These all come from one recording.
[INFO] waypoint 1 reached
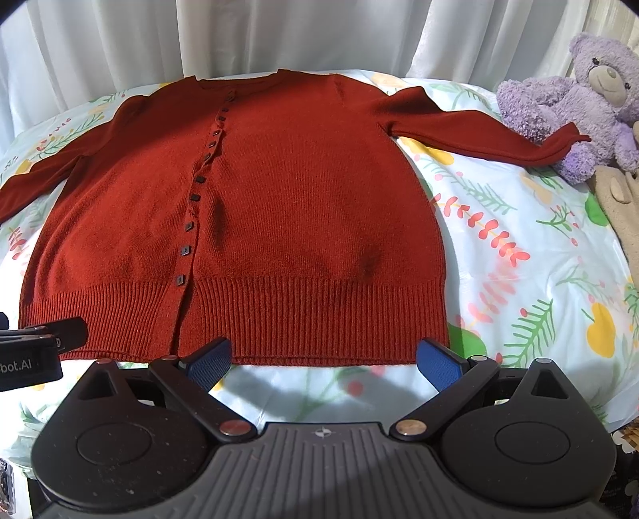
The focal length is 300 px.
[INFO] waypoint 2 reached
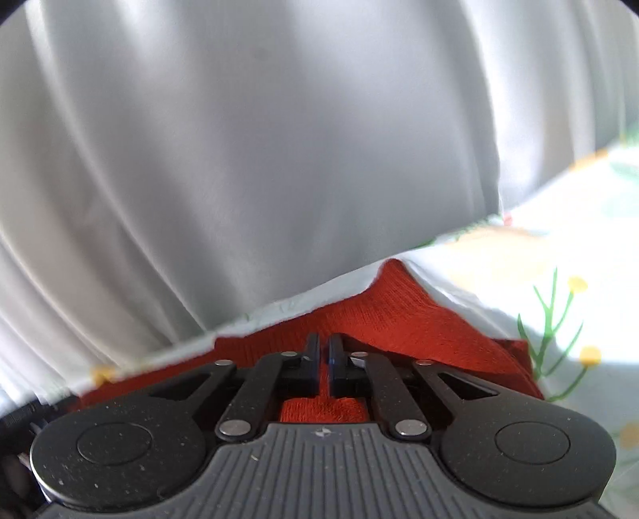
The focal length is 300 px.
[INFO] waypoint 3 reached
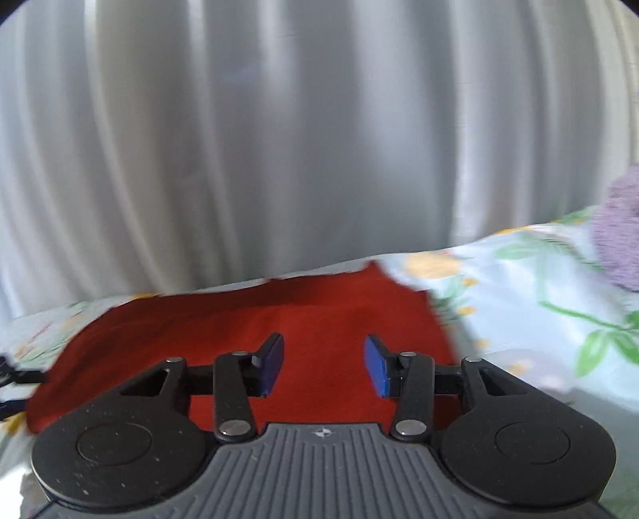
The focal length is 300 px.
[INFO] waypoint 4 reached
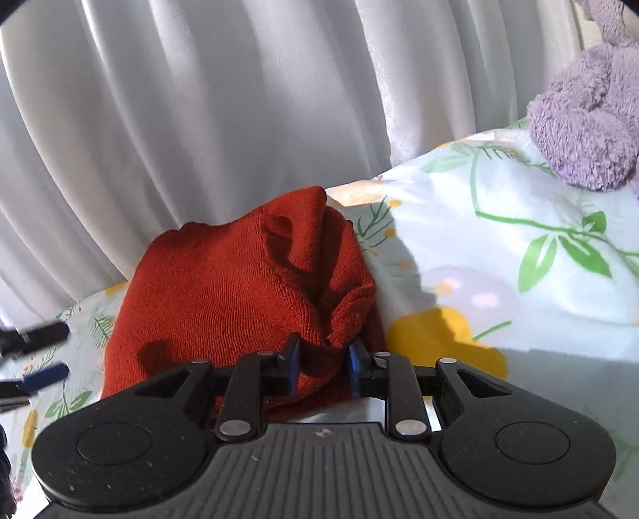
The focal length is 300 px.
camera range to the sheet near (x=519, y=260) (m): 0.195
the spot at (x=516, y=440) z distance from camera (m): 0.045
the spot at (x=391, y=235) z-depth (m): 0.278
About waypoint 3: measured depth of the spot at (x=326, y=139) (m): 0.357
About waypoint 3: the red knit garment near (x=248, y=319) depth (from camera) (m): 0.298
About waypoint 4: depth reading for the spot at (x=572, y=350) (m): 0.129
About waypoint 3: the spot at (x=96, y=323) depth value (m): 0.342
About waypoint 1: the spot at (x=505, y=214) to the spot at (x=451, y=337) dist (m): 0.172
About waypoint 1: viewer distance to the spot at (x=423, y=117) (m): 0.391
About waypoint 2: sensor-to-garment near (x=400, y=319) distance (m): 0.143
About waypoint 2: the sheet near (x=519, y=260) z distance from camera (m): 0.140
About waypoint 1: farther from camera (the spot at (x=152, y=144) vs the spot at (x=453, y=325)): spot at (x=152, y=144)
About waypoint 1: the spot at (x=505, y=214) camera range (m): 0.292
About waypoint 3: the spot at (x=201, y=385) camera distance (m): 0.085
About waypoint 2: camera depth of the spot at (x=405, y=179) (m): 0.226
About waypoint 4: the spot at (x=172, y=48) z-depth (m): 0.272
